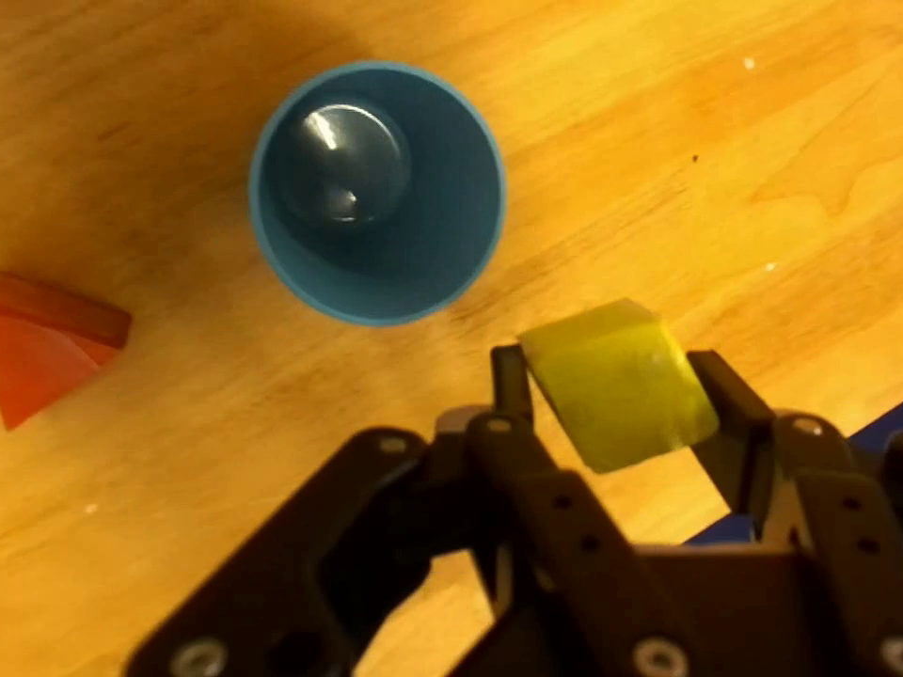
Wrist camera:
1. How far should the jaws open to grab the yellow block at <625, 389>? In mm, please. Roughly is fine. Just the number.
31
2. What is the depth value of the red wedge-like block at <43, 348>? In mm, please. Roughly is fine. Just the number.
225
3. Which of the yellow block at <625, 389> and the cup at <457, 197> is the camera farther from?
cup
